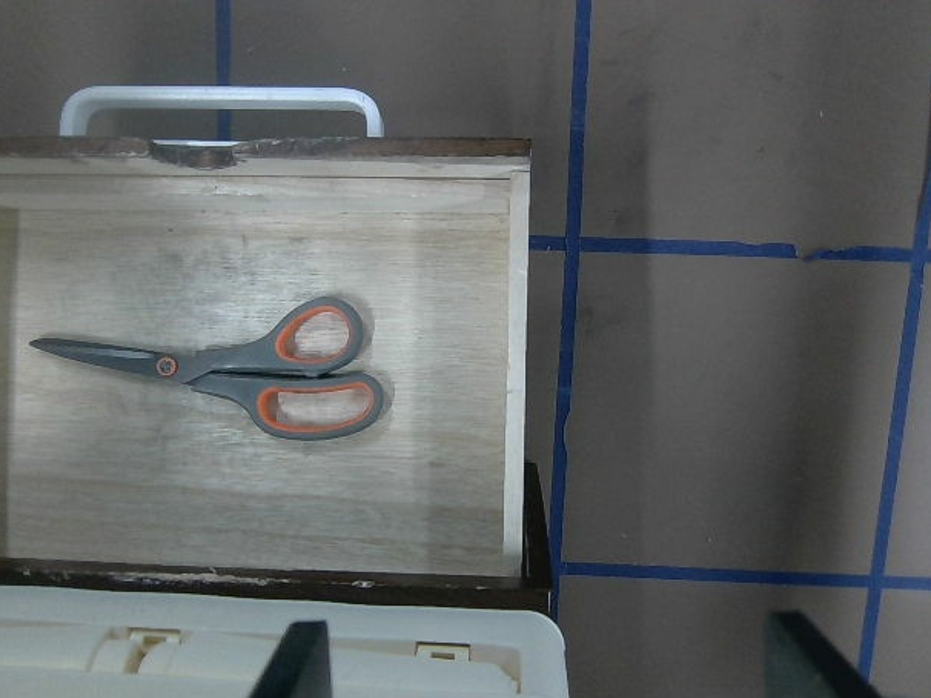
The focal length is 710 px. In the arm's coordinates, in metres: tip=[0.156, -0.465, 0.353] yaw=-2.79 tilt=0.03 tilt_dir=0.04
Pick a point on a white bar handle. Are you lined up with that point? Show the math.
White bar handle: at (88, 100)
Where the gripper would land: (528, 454)
Error right in the picture ~ -0.217 m
Error up in the picture ~ 0.180 m
Picture right, in the arm's axes = (cos(yaw), sin(yaw)) = (cos(-2.79), sin(-2.79)) = (-0.939, -0.344)
Picture up, in the arm's axes = (-sin(yaw), cos(yaw)) = (0.344, -0.939)
Move = error right * picture right + error up * picture up = -0.217 * (-0.939, -0.344) + 0.180 * (0.344, -0.939) = (0.266, -0.094) m
Target = tip + move = (0.156, -0.465) + (0.266, -0.094) = (0.422, -0.559) m
Length of the move = sqrt(0.266**2 + (-0.094)**2) = 0.282 m
Lined up (within 0.02 m)? 0.282 >= 0.02, so no
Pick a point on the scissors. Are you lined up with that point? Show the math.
Scissors: at (275, 375)
Where the gripper would land: (528, 454)
Error right in the picture ~ -0.137 m
Error up in the picture ~ 0.036 m
Picture right, in the arm's axes = (cos(yaw), sin(yaw)) = (cos(-2.79), sin(-2.79)) = (-0.939, -0.344)
Picture up, in the arm's axes = (-sin(yaw), cos(yaw)) = (0.344, -0.939)
Move = error right * picture right + error up * picture up = -0.137 * (-0.939, -0.344) + 0.036 * (0.344, -0.939) = (0.141, 0.013) m
Target = tip + move = (0.156, -0.465) + (0.141, 0.013) = (0.297, -0.452) m
Length of the move = sqrt(0.141**2 + 0.013**2) = 0.142 m
Lined up (within 0.02 m)? 0.142 >= 0.02, so no
